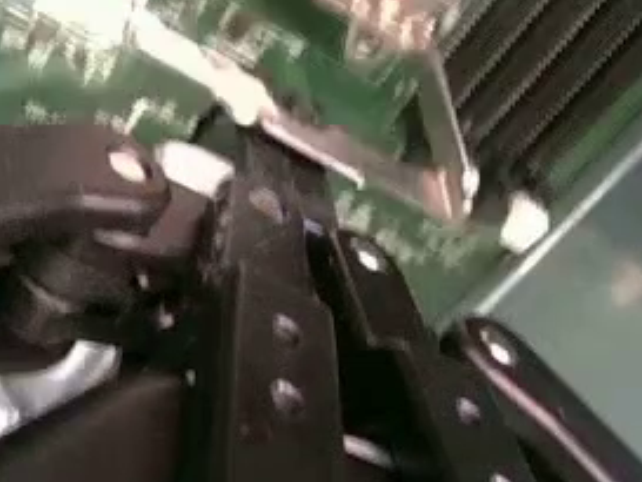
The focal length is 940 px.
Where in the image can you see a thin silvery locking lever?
(375, 161)

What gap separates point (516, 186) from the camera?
214mm

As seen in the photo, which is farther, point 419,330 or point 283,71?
point 283,71

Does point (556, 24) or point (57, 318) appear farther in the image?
point (556, 24)

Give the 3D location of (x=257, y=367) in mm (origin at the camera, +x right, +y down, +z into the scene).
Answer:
(-6, 11, 85)

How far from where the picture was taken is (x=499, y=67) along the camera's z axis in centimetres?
20.6

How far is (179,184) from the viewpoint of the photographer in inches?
5.01

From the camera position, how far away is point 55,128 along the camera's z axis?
11.2 centimetres

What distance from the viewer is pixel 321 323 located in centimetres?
9.9

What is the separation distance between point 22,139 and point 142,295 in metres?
0.024

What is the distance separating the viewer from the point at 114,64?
0.196 metres

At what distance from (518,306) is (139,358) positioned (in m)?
0.137

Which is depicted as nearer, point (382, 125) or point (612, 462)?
point (612, 462)

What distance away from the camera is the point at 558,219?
8.99 inches

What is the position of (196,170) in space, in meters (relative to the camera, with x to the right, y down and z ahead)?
(-0.018, -0.010, 0.134)

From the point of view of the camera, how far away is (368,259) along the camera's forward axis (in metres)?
0.132

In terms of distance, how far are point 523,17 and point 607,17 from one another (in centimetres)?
1.8

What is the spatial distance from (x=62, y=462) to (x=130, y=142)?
0.059 meters
